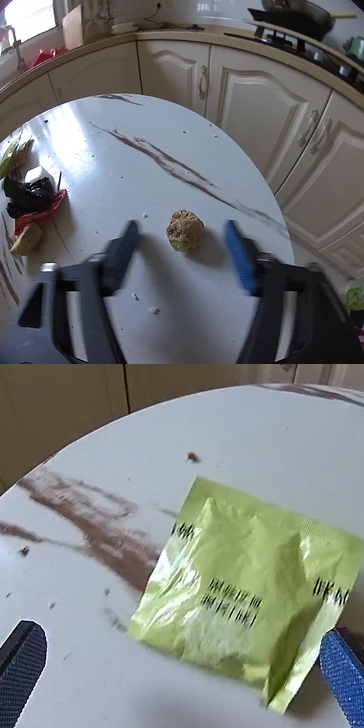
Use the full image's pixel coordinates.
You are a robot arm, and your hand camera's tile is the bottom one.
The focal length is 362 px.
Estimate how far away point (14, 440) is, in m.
0.616
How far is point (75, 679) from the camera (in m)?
0.153
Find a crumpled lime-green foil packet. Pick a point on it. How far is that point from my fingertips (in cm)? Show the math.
Where the fingertips would meet: pixel (179, 632), depth ≈ 13.1 cm
Crumpled lime-green foil packet: pixel (248, 593), depth ≈ 13.7 cm
Forward = object depth − fingertip depth = 13.7 − 13.1 = 0.6 cm
Right of the fingertips ≈ 2.7 cm
Down from the fingertips ≈ -1.4 cm
Total distance = √(forward² + right² + down²) = √(0.6² + 2.7² + (-1.4)²) = 3.1 cm
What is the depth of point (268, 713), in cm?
14.2
